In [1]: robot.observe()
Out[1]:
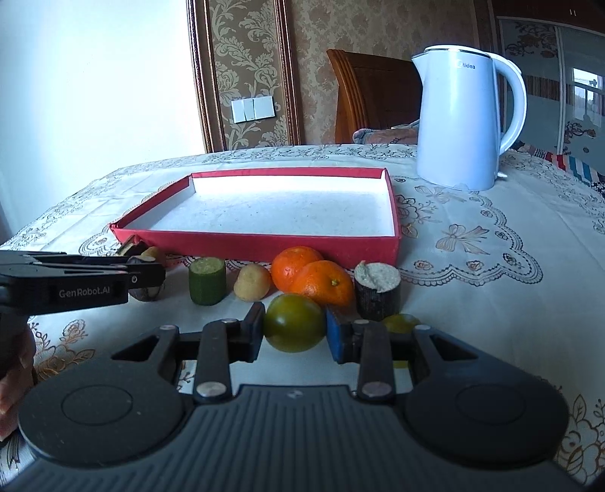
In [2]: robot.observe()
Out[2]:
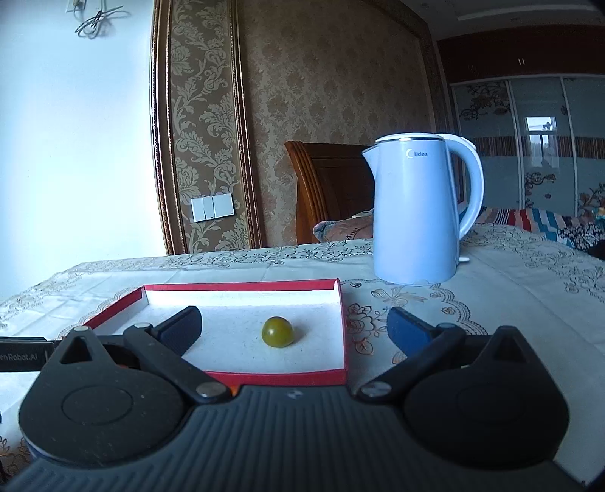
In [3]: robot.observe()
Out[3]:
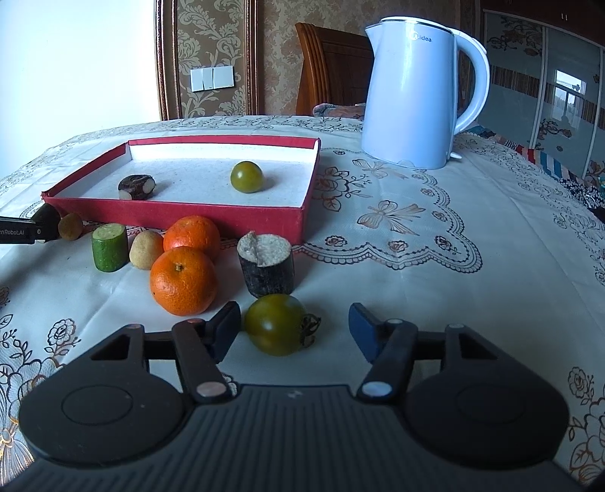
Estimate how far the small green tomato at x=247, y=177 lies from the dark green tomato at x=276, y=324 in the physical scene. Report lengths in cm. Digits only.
18.3
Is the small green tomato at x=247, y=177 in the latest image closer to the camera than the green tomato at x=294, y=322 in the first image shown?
No.
